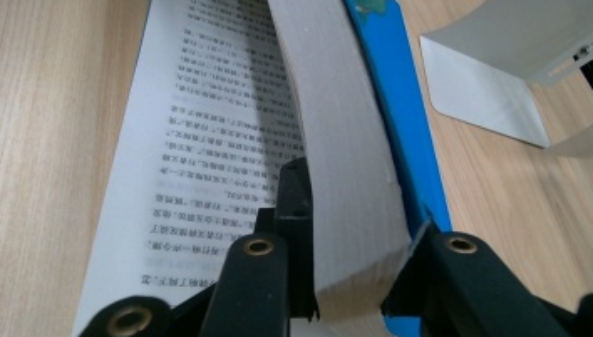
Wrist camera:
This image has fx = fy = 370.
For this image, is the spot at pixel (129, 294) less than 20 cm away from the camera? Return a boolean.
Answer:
True
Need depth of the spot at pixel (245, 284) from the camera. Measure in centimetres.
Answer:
6.6 cm.
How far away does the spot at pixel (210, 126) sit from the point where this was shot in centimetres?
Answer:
19.7 cm.
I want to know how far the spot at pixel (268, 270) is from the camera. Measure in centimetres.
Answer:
6.9 cm.
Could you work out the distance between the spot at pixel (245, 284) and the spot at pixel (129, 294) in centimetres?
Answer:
10.6 cm.
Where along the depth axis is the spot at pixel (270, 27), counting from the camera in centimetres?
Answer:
24.8 cm.
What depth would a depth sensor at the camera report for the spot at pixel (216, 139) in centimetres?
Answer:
19.5 cm.
